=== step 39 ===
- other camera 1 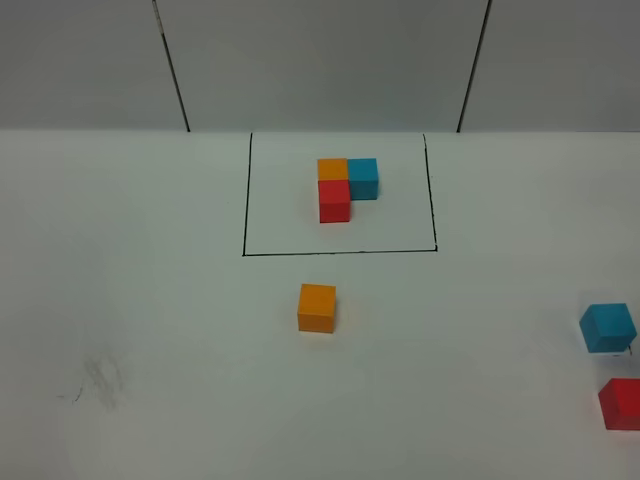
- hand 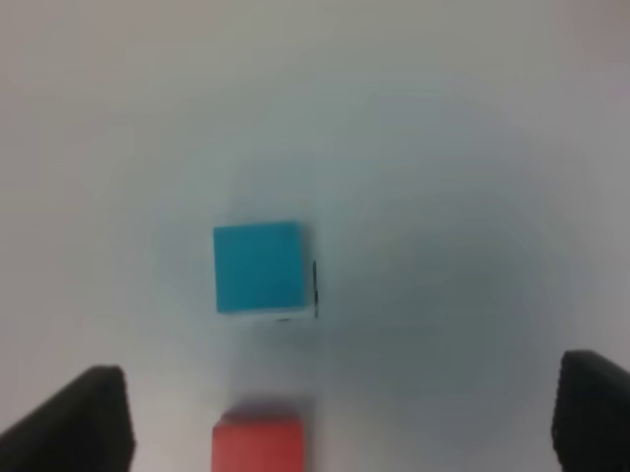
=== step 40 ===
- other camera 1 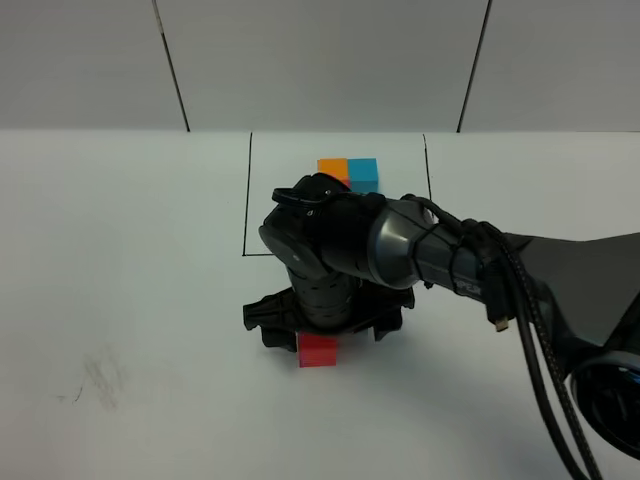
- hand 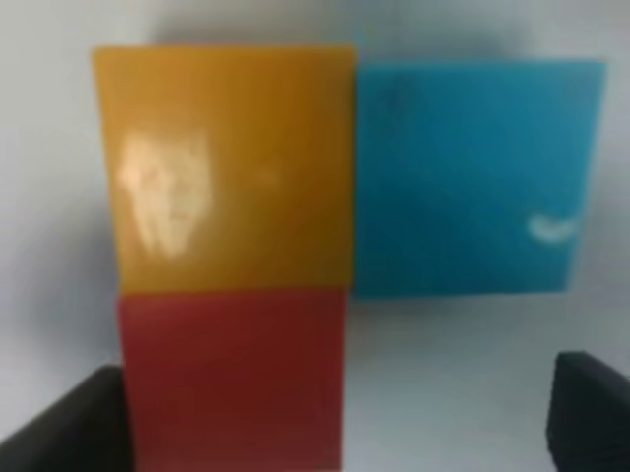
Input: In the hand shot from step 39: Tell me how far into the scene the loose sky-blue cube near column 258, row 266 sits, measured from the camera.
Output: 27.1 cm
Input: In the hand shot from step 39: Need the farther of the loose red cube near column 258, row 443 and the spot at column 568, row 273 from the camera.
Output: the spot at column 568, row 273
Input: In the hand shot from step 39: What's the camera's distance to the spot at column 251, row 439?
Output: 25.8 cm
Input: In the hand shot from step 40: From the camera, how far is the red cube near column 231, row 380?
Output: 10.9 cm
